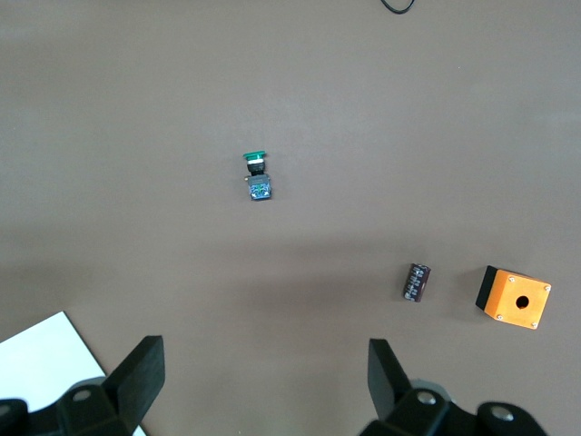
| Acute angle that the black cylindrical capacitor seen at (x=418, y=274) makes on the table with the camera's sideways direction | 74° |
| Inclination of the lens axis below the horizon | 83° |
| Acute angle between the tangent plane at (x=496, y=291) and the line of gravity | 0° |
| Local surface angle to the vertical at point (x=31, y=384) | 15° |
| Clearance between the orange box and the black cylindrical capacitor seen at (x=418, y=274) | 10.0 cm |
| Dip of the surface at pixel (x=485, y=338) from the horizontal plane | 0° |
